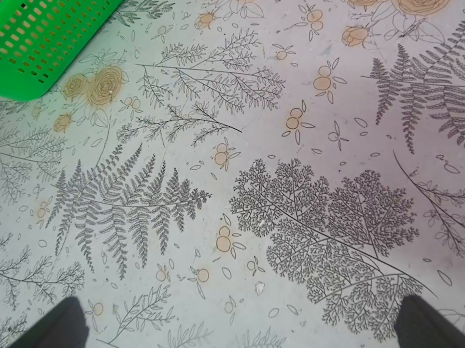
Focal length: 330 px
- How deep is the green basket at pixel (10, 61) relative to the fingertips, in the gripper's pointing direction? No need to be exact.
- It's 23 centimeters.
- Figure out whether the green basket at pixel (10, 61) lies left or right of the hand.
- Left, judging by the image.
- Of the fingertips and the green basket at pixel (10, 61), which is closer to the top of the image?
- The green basket at pixel (10, 61) is nearer the top of the image than the fingertips.
